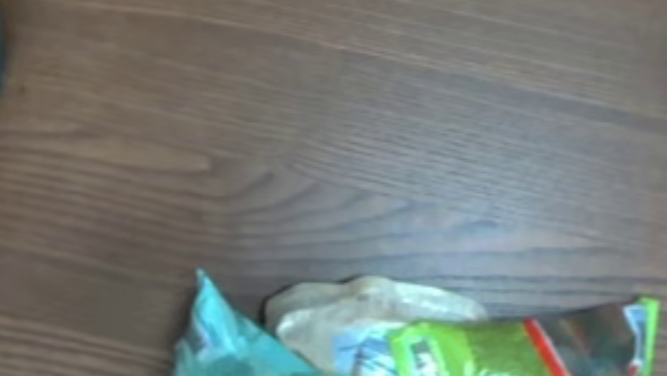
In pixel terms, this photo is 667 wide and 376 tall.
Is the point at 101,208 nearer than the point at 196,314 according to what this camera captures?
No

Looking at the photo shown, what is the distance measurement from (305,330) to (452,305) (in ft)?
0.310

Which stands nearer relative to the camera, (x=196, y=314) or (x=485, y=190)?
(x=196, y=314)

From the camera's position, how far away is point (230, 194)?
0.462m

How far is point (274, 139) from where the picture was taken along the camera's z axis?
46.7 centimetres

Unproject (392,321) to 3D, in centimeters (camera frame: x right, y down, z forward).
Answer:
(3.4, 7.6, 41.7)

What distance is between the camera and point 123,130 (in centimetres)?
46.4

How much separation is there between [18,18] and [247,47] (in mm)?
150

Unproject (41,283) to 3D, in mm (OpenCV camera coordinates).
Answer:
(-180, 59, 449)

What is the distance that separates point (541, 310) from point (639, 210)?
9.5cm

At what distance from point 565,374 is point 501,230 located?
10.4 centimetres

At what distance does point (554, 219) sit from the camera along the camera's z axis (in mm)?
469

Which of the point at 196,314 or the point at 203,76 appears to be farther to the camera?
the point at 203,76

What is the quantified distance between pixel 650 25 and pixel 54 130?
0.405m

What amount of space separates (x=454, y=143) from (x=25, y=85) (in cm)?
27.9

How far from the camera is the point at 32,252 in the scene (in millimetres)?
451

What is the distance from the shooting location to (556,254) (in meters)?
0.466

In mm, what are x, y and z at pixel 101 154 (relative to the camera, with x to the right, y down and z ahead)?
(-147, -21, 461)

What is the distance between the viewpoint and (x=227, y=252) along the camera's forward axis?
457mm

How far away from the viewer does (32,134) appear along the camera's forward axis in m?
0.461

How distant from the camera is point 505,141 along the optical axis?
1.557 ft
